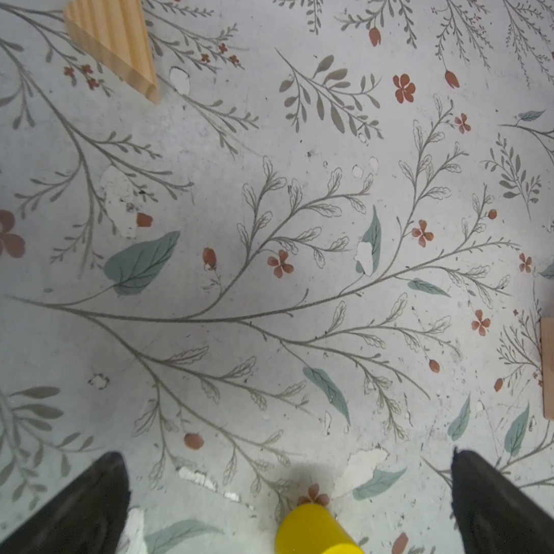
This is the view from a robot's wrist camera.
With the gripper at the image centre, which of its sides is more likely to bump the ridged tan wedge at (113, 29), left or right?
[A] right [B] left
[B] left

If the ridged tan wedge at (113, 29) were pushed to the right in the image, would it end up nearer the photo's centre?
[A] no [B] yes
[B] yes

